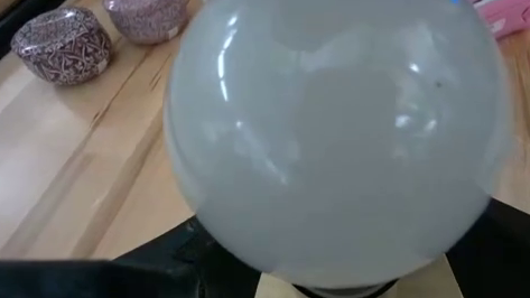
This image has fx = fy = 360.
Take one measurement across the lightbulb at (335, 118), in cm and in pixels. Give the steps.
Real span ≈ 6.3 cm
Edge pixels: (175, 173), (501, 63)
Span in pixels = sqrt((501 - 175)^2 + (173 - 63)^2) = 344 px
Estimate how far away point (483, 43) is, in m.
0.064
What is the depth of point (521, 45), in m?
0.258
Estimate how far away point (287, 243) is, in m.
0.061
